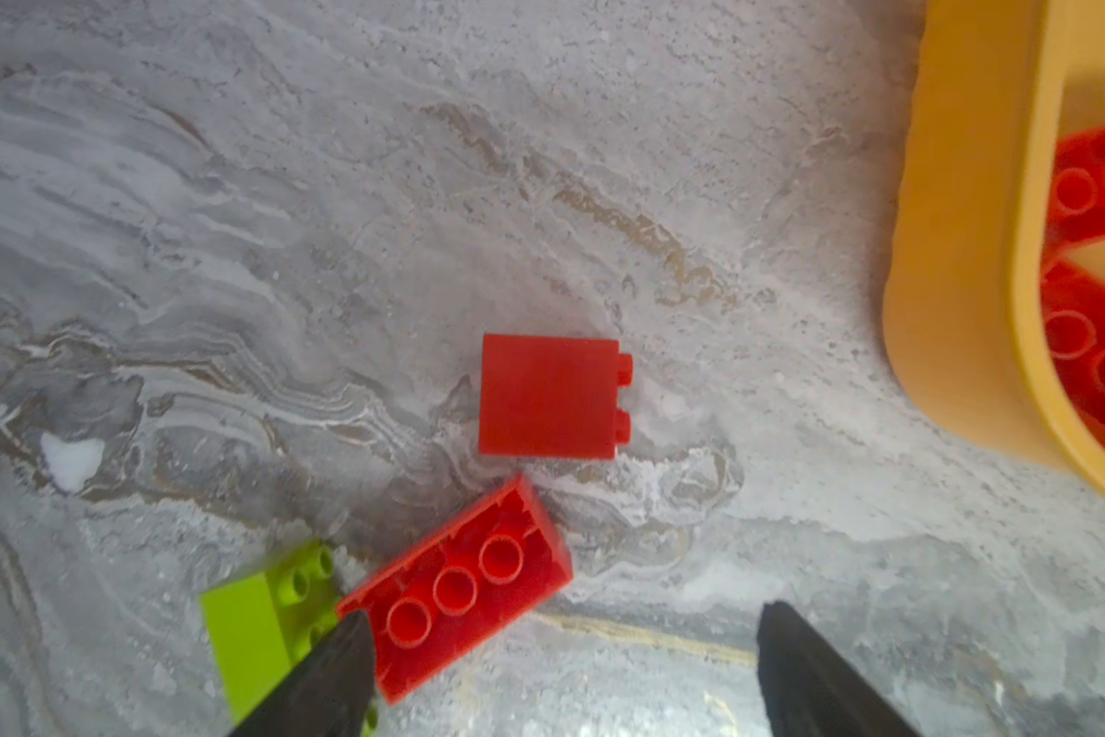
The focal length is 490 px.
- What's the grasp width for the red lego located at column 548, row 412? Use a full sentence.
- To grasp the red lego located at column 548, row 412, the gripper must open about 3.8 cm.
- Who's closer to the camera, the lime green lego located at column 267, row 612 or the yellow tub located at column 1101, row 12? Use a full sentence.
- The lime green lego located at column 267, row 612 and the yellow tub located at column 1101, row 12 differ in depth, and the closer of them is the lime green lego.
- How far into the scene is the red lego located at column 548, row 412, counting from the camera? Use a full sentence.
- The red lego located at column 548, row 412 has a depth from the camera of 13.7 cm.
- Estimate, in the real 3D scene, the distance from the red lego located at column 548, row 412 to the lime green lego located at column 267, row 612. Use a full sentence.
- The distance from the red lego located at column 548, row 412 to the lime green lego located at column 267, row 612 is 9.1 cm.
